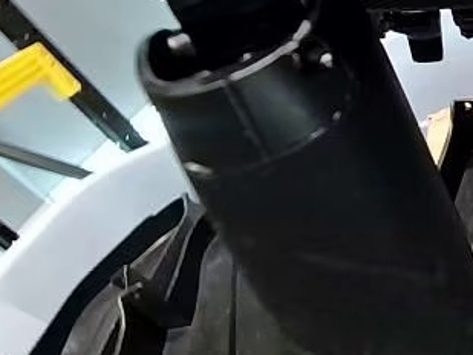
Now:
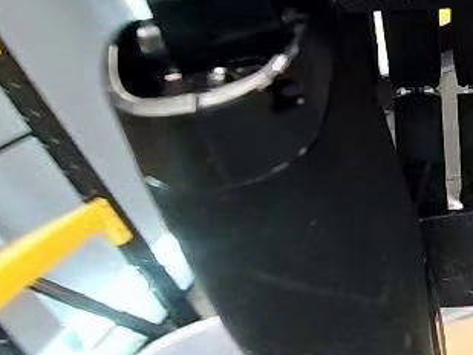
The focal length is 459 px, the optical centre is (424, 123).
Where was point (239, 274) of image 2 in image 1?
on the gripper
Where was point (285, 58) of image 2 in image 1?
moved
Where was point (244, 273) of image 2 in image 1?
on the gripper
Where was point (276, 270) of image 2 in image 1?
on the gripper
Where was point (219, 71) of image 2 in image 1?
moved
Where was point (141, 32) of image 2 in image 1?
on the gripper
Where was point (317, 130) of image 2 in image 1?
on the gripper
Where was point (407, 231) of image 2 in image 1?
on the gripper
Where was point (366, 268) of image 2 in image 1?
on the gripper
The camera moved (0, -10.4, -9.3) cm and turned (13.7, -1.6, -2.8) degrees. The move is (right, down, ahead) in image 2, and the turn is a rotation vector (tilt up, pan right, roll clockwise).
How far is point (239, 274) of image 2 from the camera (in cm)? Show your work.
Match in image 1: it moves with the camera, so can't triangulate
Depth ≈ 6.7 cm
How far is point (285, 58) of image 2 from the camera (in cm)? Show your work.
Match in image 1: it moved, so can't triangulate
Depth ≈ 5.6 cm
